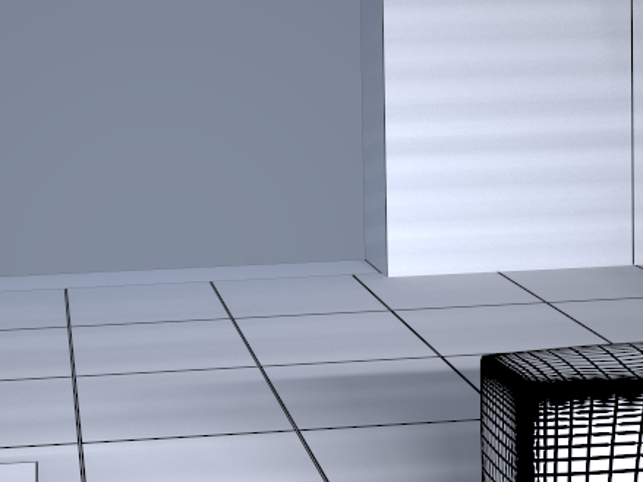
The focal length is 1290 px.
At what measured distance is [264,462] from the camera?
3488mm

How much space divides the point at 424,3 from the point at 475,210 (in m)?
0.89

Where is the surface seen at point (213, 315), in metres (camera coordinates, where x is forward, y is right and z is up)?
(4.92, -0.41, -0.28)

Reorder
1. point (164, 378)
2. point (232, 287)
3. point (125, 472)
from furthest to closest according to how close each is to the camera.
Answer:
point (232, 287)
point (164, 378)
point (125, 472)

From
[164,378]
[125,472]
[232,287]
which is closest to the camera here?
[125,472]

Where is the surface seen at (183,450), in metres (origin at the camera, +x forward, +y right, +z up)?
(3.56, -0.37, -0.56)

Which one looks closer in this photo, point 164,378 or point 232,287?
point 164,378

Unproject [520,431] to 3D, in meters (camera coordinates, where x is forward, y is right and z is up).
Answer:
(2.36, 0.34, -0.32)

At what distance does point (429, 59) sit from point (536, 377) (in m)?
3.17

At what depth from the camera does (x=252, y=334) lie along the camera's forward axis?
184 inches

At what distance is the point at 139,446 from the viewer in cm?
359

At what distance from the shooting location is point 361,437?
368 centimetres

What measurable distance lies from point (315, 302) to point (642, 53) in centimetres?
178

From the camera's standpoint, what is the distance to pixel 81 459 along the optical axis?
11.5 feet

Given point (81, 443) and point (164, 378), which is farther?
point (164, 378)

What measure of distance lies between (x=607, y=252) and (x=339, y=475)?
264 cm

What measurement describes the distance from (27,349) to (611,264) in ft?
8.47

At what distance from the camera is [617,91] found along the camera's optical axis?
560 centimetres

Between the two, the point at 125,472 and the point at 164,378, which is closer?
the point at 125,472

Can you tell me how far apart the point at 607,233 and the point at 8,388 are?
9.12 ft

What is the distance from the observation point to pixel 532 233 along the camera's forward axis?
5635 millimetres

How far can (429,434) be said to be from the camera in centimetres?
371

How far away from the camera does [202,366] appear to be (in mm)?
4291
